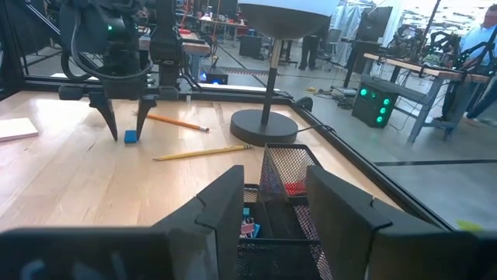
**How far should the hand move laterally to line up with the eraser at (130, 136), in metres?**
Roughly 0.225 m left for the eraser at (130, 136).

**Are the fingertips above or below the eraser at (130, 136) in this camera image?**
In the camera image, the fingertips are below the eraser at (130, 136).

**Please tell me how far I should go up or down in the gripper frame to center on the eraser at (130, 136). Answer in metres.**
Move the gripper 0.105 m down.

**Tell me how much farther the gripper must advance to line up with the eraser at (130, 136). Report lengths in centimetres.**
34.1 cm.

